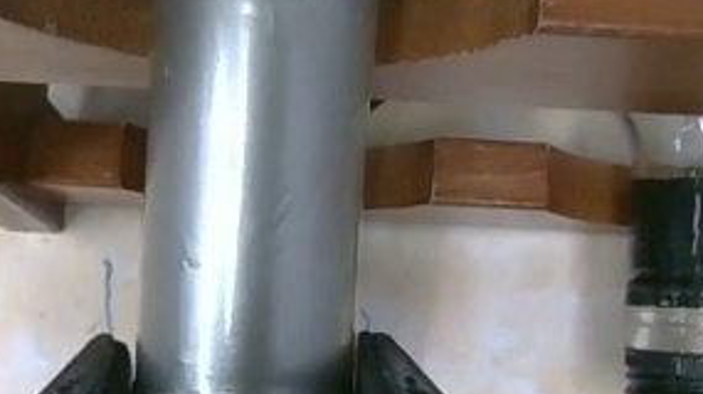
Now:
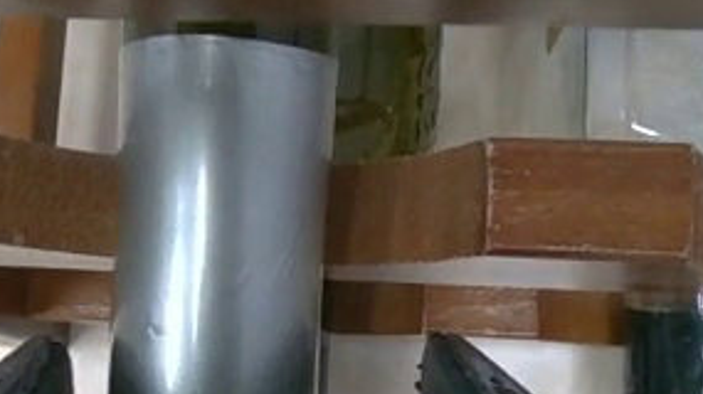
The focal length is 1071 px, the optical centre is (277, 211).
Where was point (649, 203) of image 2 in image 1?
out of view
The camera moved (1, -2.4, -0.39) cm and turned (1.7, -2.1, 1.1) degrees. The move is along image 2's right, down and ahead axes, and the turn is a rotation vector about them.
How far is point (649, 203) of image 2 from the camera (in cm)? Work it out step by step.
Match in image 1: out of view, so can't triangulate
Estimated depth: about 13.2 cm
